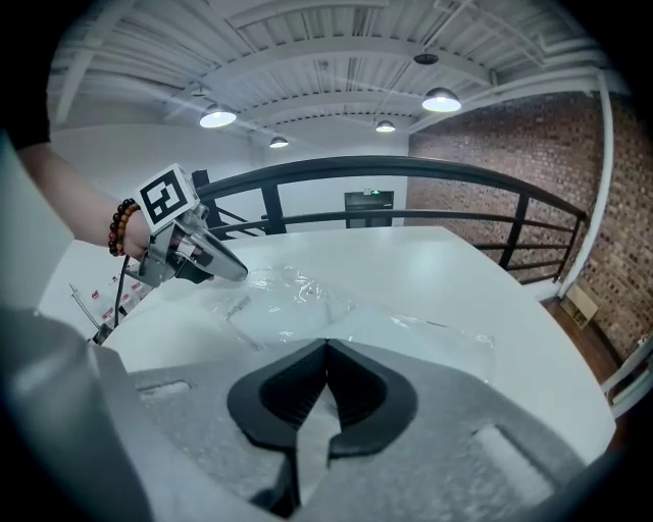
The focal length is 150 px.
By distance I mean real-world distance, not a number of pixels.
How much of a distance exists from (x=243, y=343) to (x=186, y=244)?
0.469 feet

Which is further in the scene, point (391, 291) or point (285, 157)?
point (285, 157)

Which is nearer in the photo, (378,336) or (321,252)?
(378,336)

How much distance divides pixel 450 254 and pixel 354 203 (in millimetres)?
5868

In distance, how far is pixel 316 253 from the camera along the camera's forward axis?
1.101 ft

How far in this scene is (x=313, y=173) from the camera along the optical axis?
0.54 m

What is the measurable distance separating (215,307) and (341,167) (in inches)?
22.45

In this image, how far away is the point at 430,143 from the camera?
3.22 metres

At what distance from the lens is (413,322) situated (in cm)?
16.5

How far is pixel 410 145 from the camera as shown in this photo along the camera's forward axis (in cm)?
427.9

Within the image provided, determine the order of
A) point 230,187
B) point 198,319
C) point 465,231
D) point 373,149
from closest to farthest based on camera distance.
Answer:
point 198,319, point 230,187, point 465,231, point 373,149

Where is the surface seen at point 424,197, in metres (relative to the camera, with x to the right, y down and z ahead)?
(2.989, -1.980, 4.109)

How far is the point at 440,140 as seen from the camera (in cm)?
278.8

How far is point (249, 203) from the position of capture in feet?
15.11

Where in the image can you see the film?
(306,306)

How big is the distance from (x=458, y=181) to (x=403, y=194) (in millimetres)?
2851

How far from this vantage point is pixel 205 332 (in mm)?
168

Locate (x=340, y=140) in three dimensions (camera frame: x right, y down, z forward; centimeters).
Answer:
(40.3, -397.6, 429.1)
